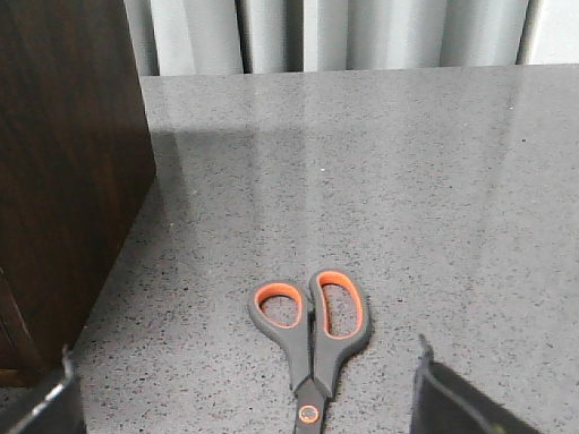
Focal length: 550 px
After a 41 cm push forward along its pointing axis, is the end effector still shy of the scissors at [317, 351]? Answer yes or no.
No.
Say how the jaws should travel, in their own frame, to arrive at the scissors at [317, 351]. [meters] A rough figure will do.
The gripper should go 0.04 m right, 0.10 m down and 0.19 m forward.
